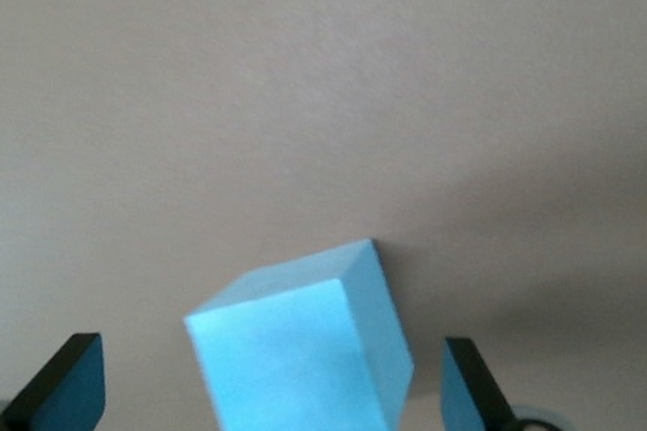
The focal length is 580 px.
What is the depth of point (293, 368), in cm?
19.6
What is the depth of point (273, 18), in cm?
25.8
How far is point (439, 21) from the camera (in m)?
0.238
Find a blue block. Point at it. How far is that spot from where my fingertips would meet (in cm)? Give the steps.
Where the fingertips would meet: at (277, 349), depth ≈ 16.4 cm
Blue block: at (303, 356), depth ≈ 19.5 cm
Ahead = object depth − fingertip depth = 19.5 − 16.4 = 3.1 cm
Right of the fingertips ≈ 0.7 cm
Down from the fingertips ≈ 1.4 cm
Distance = √(ahead² + right² + down²) = √(3.1² + 0.7² + 1.4²) = 3.5 cm
